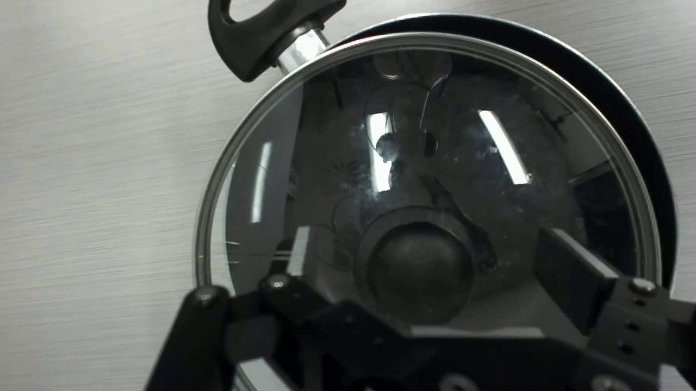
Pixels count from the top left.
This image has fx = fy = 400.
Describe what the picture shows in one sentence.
A robot's black gripper is held over a dark pan covered by a glass lid with a black knob, sitting on a light, streaked surface.
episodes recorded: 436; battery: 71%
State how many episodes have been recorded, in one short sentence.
436 episodes have been recorded.
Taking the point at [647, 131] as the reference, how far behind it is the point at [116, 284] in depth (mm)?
206 millimeters.
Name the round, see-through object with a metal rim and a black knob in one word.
Lid
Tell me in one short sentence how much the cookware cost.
I can't tell its price from the photo.
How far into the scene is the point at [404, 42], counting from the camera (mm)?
218 millimeters.
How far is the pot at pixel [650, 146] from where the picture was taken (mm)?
197 millimeters.
